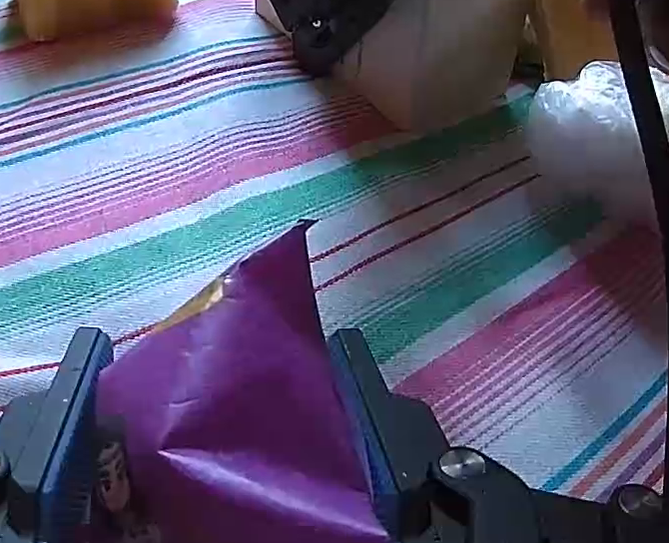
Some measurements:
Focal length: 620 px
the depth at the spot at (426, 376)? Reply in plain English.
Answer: I'd estimate 13.4 cm.
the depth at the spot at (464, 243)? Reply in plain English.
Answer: I'd estimate 16.2 cm.
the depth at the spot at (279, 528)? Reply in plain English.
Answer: I'd estimate 8.1 cm.
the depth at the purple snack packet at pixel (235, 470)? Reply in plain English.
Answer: I'd estimate 8.4 cm.
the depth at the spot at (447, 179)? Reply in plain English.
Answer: I'd estimate 17.7 cm.
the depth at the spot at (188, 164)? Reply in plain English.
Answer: I'd estimate 16.9 cm.
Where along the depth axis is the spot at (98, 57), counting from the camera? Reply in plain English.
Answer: The camera is 20.0 cm from the spot at (98, 57).
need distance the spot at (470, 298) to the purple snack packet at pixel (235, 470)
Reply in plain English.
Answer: 8.4 cm
